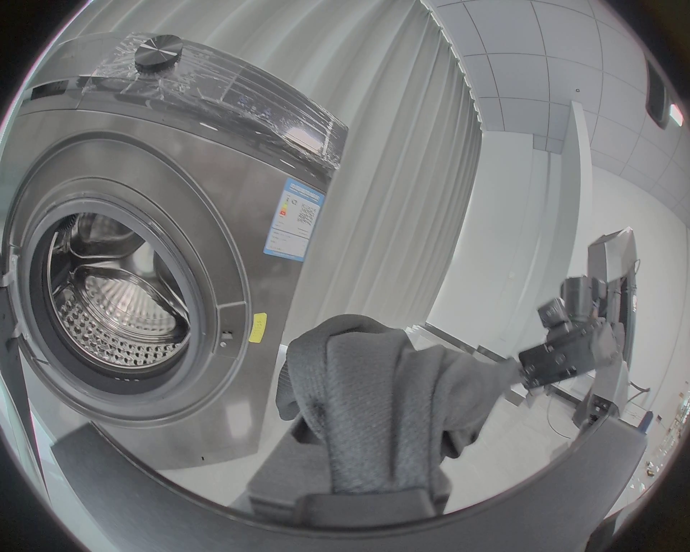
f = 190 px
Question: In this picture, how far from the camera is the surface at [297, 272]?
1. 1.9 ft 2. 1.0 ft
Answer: 2

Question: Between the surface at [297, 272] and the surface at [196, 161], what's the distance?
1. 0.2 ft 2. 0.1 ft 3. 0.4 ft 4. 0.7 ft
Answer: 4

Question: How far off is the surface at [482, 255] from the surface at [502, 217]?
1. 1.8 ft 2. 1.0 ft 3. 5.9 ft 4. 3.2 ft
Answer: 1

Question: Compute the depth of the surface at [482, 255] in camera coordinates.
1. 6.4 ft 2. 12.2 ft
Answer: 1

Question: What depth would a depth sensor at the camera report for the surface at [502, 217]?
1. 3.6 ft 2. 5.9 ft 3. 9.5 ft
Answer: 2

